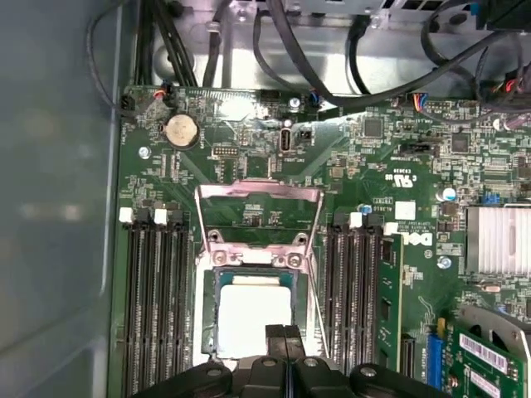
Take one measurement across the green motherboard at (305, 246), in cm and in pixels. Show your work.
Physical size ≈ 22.4 cm
Edge pixels: (116, 241), (466, 252)
Apparent size = √((466 - 116)² + (252 - 241)²) = 350 px
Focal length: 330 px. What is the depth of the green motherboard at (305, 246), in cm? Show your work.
Depth = focal length × physical size / apparent size = 330 × 22.4 / 350 = 21.1 cm
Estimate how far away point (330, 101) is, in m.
0.195
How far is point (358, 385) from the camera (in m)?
0.098
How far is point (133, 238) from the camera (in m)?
0.203
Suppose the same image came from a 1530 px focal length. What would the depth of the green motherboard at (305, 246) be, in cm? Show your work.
Depth = focal length × physical size / apparent size = 1530 × 22.4 / 350 = 97.9 cm
